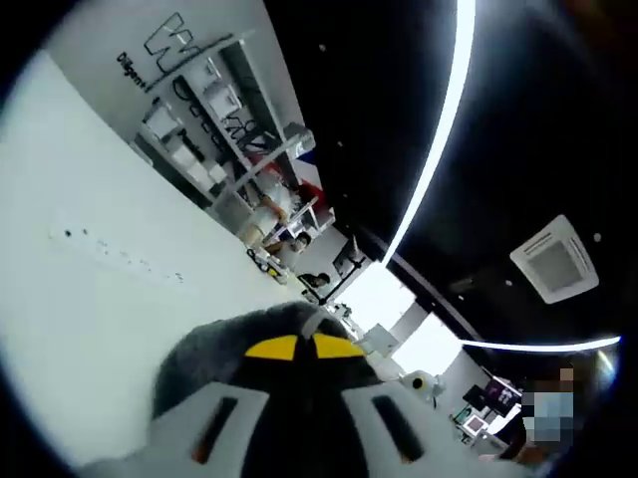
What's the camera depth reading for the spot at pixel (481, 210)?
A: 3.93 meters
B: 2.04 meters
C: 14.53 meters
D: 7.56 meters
B
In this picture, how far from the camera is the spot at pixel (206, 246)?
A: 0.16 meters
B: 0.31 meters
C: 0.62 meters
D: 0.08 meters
C
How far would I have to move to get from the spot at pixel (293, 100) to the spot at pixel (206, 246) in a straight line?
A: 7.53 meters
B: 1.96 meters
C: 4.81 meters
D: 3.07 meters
D
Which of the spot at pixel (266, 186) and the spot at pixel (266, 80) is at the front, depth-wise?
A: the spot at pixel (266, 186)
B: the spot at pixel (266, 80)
B
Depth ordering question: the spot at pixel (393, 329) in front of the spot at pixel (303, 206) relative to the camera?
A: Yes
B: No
B
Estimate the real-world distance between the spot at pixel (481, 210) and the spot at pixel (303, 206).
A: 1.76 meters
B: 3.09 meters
B
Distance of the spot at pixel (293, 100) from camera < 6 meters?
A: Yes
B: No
A
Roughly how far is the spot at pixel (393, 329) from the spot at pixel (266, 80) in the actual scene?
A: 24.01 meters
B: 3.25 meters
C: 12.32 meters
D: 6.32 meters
D
